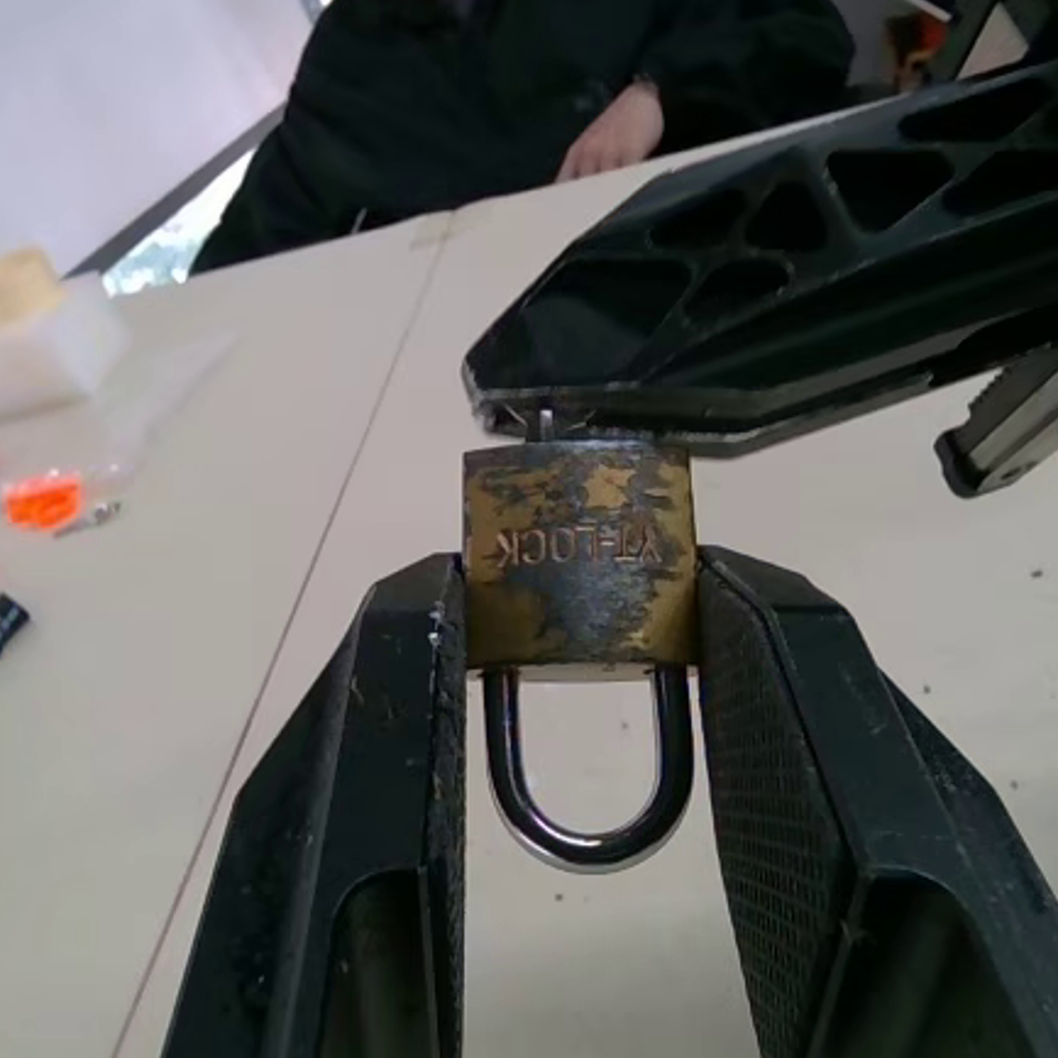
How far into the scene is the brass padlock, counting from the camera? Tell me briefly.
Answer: Estimated at 92 millimeters.
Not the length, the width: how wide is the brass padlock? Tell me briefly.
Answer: Looks like 22 millimeters.
